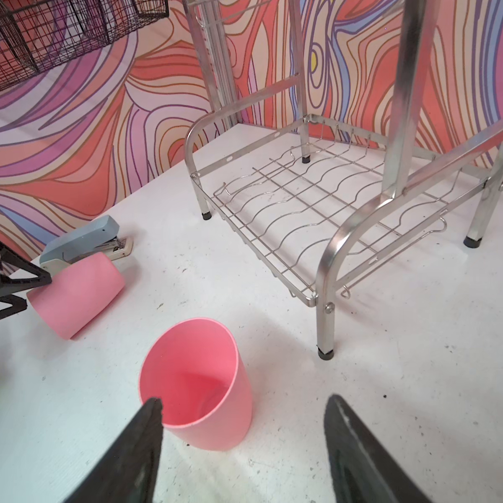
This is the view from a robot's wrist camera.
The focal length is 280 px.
- How far across, left or right, is the shiny silver dish rack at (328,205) from the jaws, in inches? Count left as positive.
= -6.0
- How far across, left or right, is the pink cup at (88,283) from the jaws, in inches? Positive means left.
= 8.0
- How far past the fingertips, in the pointing direction, is the shiny silver dish rack, in inches?
= 14.9
